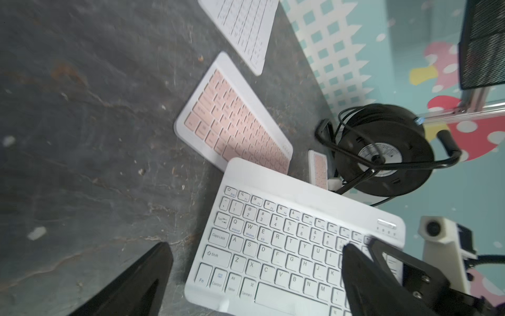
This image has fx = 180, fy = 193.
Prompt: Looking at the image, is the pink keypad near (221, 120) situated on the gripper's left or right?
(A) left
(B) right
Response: A

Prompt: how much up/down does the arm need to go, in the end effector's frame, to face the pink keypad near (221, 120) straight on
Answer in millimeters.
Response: 13 mm up

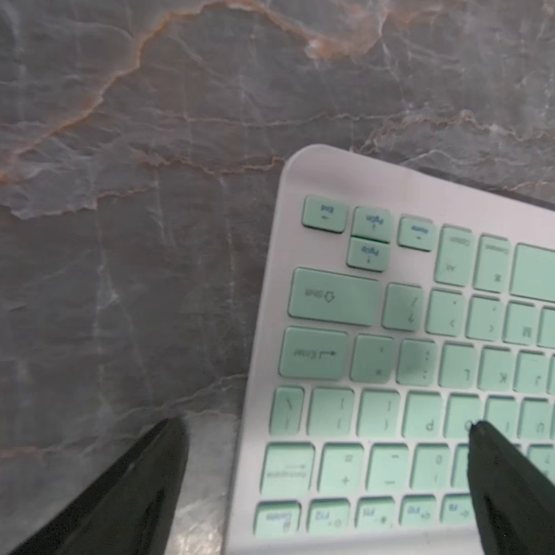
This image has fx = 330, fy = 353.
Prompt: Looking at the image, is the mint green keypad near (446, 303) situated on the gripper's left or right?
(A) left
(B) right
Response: B

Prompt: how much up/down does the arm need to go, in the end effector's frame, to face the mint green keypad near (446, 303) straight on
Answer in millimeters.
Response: 17 mm up

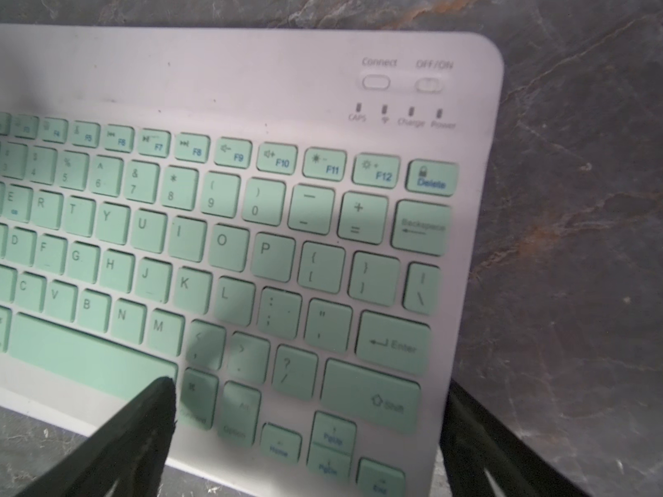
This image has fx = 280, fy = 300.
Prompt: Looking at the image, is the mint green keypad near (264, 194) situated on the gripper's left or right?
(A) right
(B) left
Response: B

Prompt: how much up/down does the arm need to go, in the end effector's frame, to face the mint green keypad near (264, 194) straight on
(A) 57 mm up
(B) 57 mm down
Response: A

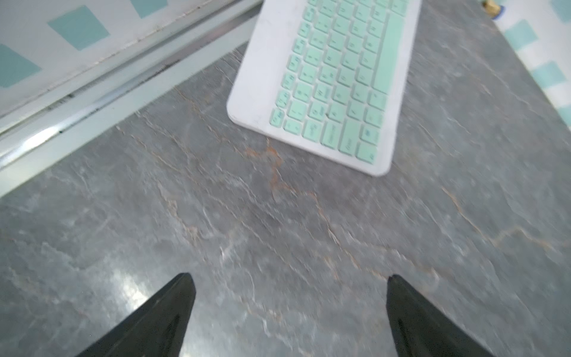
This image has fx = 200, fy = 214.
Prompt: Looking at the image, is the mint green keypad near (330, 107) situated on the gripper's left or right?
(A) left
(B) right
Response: B

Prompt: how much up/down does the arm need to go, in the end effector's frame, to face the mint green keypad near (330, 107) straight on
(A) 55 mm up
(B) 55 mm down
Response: A

